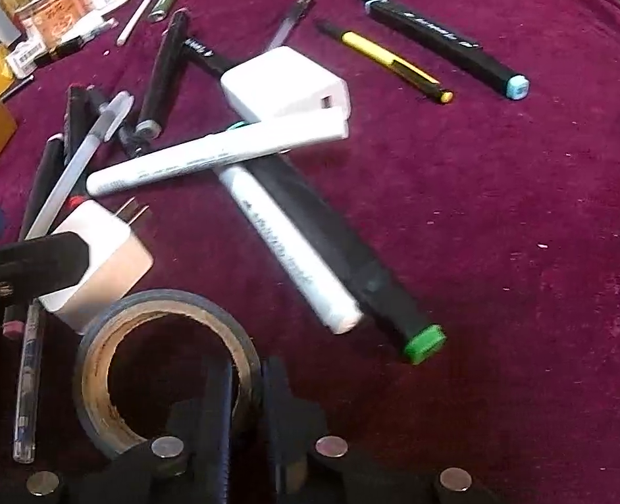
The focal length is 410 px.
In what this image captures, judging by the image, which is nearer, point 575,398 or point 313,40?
point 575,398

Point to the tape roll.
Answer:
(142,335)

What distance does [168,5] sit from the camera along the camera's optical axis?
1.216 feet

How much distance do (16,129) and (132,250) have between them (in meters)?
0.27

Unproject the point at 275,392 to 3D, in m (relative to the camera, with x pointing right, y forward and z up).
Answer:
(-0.008, 0.100, -0.036)

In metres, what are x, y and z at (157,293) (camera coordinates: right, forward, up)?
(-0.052, 0.132, -0.014)

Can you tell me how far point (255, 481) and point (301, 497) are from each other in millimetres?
54

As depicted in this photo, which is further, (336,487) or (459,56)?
(459,56)

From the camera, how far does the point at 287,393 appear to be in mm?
100

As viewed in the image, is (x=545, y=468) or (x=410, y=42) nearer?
(x=545, y=468)

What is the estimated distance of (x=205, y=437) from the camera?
0.262 feet

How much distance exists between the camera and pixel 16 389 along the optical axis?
5.51 inches

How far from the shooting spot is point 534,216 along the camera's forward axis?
154 millimetres

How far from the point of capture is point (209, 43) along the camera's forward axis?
0.974 feet

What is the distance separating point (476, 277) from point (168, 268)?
0.13 meters

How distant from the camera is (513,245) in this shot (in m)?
0.15

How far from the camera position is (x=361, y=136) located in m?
0.20

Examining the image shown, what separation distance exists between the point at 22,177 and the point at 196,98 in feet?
0.48
